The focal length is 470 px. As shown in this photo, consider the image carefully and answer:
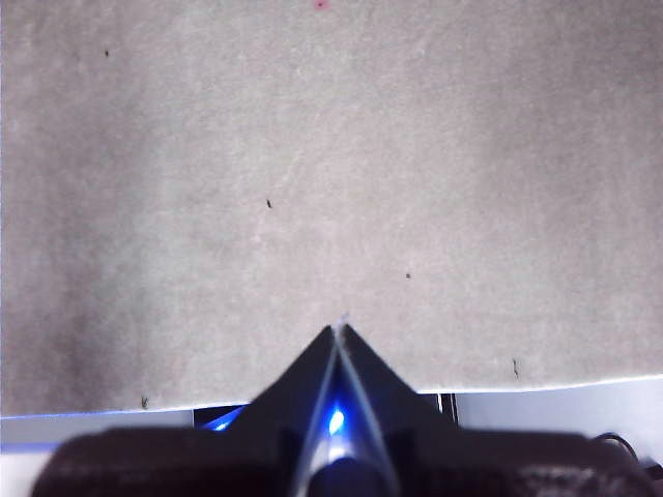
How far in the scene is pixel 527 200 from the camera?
276mm

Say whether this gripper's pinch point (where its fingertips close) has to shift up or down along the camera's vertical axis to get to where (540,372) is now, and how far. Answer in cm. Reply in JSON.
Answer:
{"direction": "down", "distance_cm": 4.7}

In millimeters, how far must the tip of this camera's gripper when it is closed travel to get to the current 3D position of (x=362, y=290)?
163

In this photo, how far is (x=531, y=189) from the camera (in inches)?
10.87

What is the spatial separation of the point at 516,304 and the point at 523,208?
0.057 metres

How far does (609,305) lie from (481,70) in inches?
6.16

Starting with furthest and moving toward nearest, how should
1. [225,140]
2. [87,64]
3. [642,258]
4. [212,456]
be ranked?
[87,64] → [225,140] → [642,258] → [212,456]

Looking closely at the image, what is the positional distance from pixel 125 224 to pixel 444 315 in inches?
8.99

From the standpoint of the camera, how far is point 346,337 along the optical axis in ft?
0.400

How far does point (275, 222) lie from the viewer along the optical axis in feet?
1.016

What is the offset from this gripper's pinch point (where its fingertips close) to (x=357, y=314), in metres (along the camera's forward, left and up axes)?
(0.162, -0.012, -0.017)

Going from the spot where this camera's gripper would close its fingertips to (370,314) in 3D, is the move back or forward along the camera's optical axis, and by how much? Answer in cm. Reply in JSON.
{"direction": "forward", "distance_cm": 16.0}

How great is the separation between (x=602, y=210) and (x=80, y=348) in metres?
0.355

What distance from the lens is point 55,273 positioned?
1.122 ft

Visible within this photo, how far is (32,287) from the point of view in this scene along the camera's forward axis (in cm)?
34.5

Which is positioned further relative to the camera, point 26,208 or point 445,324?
point 26,208

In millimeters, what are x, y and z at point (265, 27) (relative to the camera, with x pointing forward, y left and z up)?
(314, 49, 147)

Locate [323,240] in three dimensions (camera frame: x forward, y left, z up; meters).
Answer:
(0.302, 0.010, 0.004)

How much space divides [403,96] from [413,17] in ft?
0.164

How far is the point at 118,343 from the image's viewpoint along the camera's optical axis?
33.1cm

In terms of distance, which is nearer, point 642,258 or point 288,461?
point 288,461

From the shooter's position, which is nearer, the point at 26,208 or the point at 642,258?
the point at 642,258

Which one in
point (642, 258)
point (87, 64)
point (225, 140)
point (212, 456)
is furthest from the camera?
point (87, 64)

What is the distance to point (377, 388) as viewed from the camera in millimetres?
94

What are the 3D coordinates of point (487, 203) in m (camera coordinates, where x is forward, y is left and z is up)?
(0.281, -0.089, 0.026)

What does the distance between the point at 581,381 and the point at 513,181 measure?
0.121 metres

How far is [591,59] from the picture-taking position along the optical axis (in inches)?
10.71
